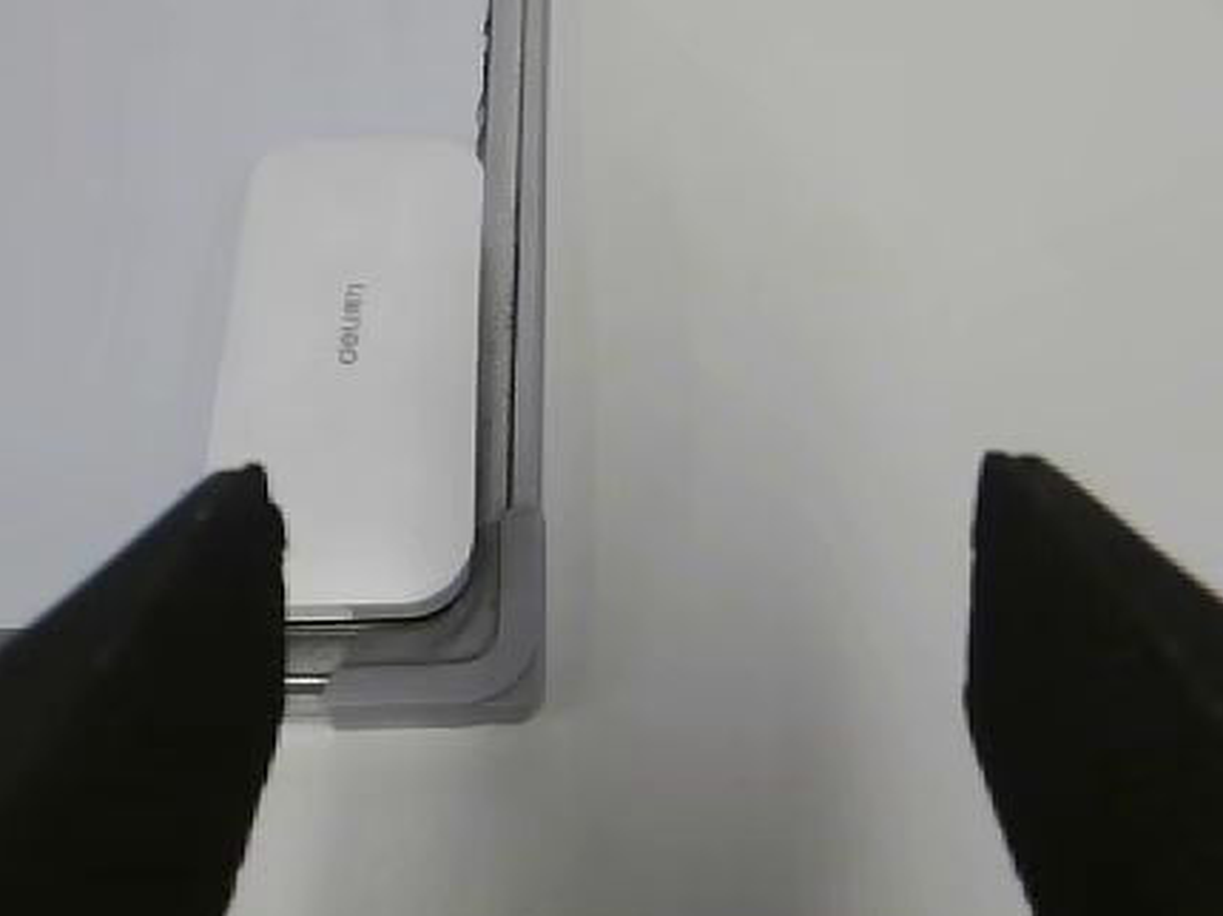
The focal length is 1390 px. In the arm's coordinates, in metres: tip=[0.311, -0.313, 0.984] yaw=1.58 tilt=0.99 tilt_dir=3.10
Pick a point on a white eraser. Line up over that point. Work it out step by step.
White eraser: at (351, 371)
Spot straight below the gripper: (539, 911)
Offset right in the image ≈ -0.049 m
Offset up in the image ≈ 0.119 m
Image right, in the arm's axes = (cos(yaw), sin(yaw)) = (cos(1.58), sin(1.58)) = (-0.009, 1.000)
Image up, in the arm's axes = (-sin(yaw), cos(yaw)) = (-1.000, -0.009)
Move = offset right * image right + offset up * image up = -0.049 * (-0.009, 1.000) + 0.119 * (-1.000, -0.009) = (-0.119, -0.050) m
New position = tip + move = (0.311, -0.313) + (-0.119, -0.050) = (0.192, -0.363) m
Length of the move = sqrt((-0.119)^2 + (-0.050)^2) = 0.129 m
Lined up to begin with (within 0.02 m)? 0.129 >= 0.02, so no
